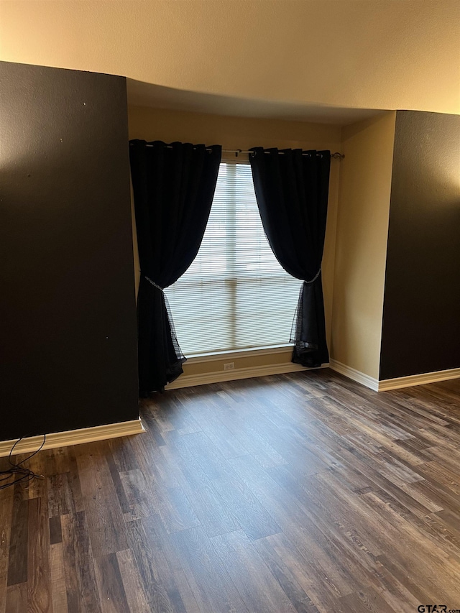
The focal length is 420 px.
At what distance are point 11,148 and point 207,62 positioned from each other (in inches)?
53.8

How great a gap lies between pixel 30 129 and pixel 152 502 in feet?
7.50

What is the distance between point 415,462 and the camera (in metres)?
2.68

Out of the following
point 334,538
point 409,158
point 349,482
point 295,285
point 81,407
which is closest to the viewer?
point 334,538

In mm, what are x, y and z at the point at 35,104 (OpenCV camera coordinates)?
(-1170, -1215, 2547)

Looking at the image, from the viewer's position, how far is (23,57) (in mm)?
2469

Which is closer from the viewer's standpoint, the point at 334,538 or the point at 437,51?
the point at 334,538

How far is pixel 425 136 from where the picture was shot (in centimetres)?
362

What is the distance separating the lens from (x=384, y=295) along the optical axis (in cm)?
374

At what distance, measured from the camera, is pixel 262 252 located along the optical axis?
411 cm

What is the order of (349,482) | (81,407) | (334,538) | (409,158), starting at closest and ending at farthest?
(334,538)
(349,482)
(81,407)
(409,158)

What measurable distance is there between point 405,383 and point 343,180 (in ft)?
6.69

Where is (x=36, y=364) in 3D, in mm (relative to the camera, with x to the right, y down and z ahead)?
(-1267, 381, 2768)

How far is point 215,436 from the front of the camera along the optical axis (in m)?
3.02

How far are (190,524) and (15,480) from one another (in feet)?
3.70

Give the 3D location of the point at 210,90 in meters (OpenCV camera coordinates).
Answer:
(-0.13, -1.52, 2.98)

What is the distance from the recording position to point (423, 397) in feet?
12.2

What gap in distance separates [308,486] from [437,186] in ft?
9.32

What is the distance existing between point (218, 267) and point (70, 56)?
2.01m

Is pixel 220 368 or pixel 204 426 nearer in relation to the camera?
pixel 204 426

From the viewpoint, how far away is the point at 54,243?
271cm

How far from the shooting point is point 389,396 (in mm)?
3748

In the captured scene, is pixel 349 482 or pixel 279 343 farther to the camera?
pixel 279 343
